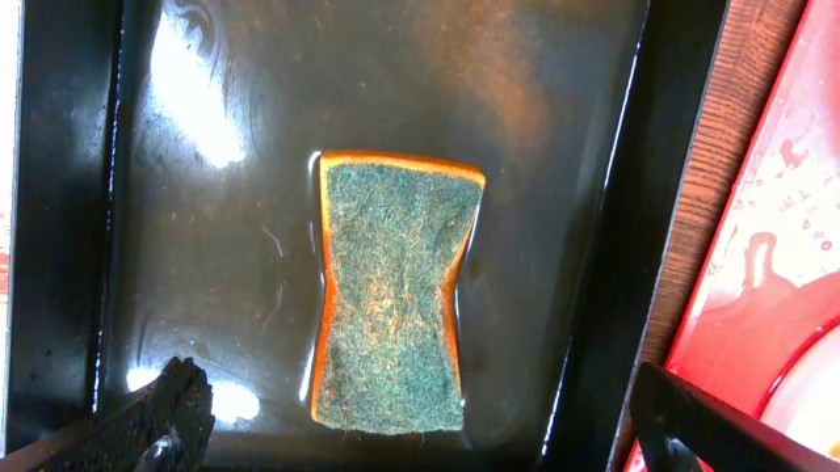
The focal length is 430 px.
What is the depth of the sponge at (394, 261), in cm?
14.3
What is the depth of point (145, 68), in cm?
13.9
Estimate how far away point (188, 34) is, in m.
0.139
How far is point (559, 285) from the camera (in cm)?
17.0
